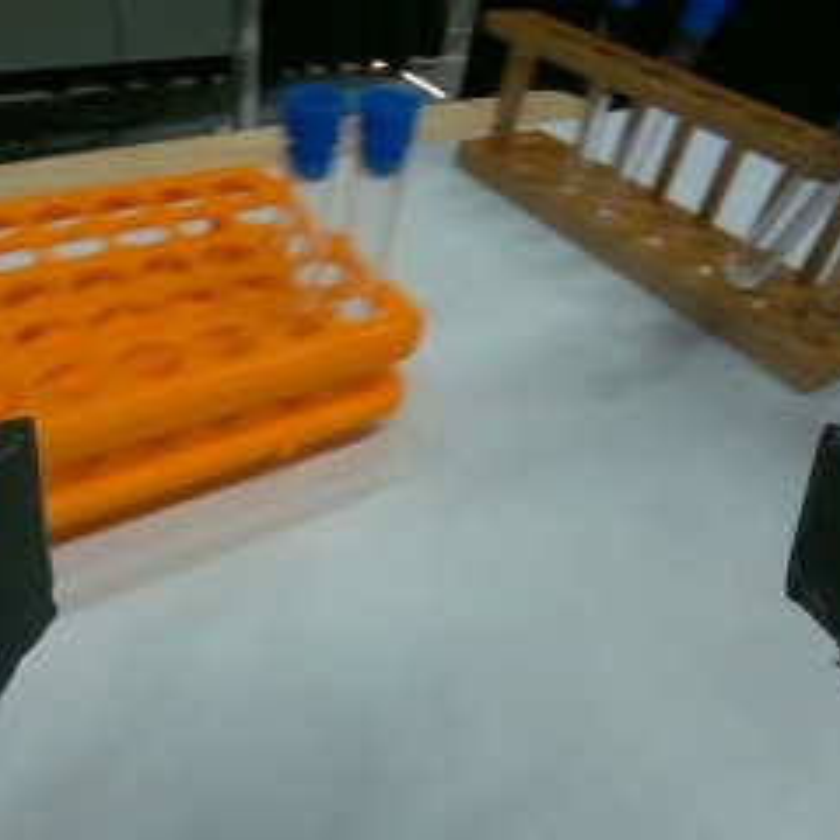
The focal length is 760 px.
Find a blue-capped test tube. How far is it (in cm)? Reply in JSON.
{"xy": [390, 106], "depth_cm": 19.5}
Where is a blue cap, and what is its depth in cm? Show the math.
Pixel: (313, 103)
Edges: (313, 85), (313, 180)
Apparent size = 180 − 85 = 95 px
Real size ≈ 2.3 cm
Distance = focal length × real size / apparent size = 760 × 2.3 / 95 = 18.4 cm
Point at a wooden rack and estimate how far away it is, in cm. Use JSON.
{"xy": [796, 323], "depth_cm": 33.4}
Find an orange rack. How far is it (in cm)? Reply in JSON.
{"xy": [85, 309], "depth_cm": 22.9}
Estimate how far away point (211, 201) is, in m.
0.288
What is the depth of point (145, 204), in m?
0.282
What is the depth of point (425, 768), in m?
0.185
